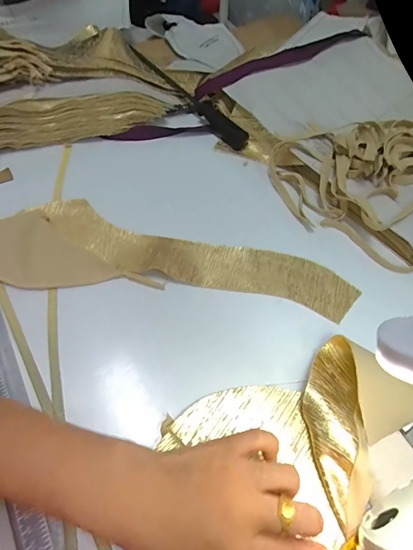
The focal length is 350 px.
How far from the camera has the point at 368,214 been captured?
1.276 feet

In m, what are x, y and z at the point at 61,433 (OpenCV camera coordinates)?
(-0.094, 0.104, 0.230)

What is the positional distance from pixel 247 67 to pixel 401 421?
18.31 inches

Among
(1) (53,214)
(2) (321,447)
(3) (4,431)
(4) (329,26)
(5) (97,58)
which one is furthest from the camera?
(4) (329,26)

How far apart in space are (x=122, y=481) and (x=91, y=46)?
523mm

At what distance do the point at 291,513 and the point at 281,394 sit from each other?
0.10m

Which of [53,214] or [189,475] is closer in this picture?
[189,475]

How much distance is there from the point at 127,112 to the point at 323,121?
0.27 metres

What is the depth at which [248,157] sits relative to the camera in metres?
0.48

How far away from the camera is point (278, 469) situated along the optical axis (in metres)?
0.23

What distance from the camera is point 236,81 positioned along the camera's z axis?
48.3 centimetres

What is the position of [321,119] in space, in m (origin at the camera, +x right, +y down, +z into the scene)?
(0.157, -0.214, 0.483)

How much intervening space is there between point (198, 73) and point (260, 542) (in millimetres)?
569

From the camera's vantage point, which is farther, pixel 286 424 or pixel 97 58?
pixel 97 58

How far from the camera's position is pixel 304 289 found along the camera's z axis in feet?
1.20

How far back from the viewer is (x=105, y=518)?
20.8cm

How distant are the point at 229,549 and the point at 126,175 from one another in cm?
42.9

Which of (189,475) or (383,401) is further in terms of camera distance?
(383,401)

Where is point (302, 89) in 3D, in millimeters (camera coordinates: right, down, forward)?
(131, -253, 481)

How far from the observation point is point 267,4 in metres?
0.72

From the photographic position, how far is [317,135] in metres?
0.45

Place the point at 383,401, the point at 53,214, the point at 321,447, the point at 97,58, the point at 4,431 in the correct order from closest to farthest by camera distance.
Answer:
the point at 4,431 → the point at 321,447 → the point at 383,401 → the point at 53,214 → the point at 97,58

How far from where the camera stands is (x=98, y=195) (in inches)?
19.42
